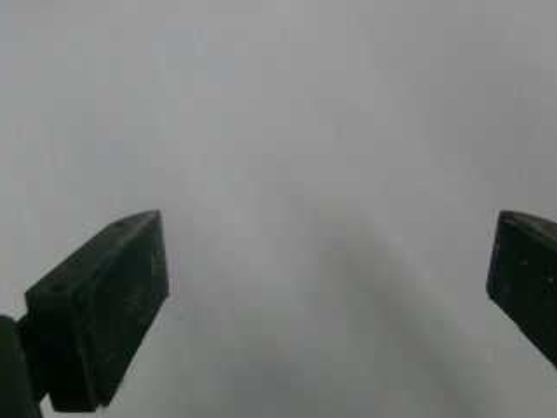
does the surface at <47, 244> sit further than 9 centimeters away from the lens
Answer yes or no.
yes

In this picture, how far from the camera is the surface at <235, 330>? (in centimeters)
14.4

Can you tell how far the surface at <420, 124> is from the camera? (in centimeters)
14.9

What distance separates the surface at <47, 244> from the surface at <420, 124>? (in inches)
6.2

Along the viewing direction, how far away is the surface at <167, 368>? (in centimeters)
14.4

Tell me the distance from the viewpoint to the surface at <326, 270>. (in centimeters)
14.4

